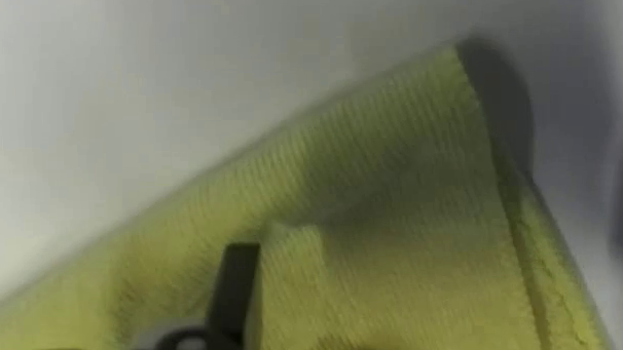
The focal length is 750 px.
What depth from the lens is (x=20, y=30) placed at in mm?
172

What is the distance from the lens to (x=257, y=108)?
0.575ft

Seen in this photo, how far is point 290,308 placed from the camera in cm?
18.6

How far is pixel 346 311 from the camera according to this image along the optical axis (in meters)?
0.187

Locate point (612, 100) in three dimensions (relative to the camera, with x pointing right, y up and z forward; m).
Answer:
(0.066, 0.016, 0.164)

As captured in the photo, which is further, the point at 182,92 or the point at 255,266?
the point at 182,92

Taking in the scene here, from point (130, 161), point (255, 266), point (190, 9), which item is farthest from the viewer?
point (130, 161)

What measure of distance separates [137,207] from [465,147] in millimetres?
84

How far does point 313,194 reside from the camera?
0.178 meters

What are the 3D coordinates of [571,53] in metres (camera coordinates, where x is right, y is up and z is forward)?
(0.055, 0.026, 0.160)

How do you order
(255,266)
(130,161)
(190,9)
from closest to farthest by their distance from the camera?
(255,266), (190,9), (130,161)

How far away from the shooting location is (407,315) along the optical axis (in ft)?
0.612

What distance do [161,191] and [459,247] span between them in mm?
75

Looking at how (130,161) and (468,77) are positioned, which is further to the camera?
(130,161)

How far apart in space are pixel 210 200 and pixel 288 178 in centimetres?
2.0

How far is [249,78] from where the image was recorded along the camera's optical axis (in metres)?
0.172

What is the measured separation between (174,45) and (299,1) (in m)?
0.031

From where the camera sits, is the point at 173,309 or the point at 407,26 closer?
the point at 407,26

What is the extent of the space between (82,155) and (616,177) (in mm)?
128

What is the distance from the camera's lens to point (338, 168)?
6.85 inches

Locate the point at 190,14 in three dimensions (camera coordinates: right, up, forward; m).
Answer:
(-0.026, 0.035, 0.165)

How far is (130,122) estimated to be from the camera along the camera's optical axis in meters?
0.181

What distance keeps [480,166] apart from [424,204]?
0.052ft
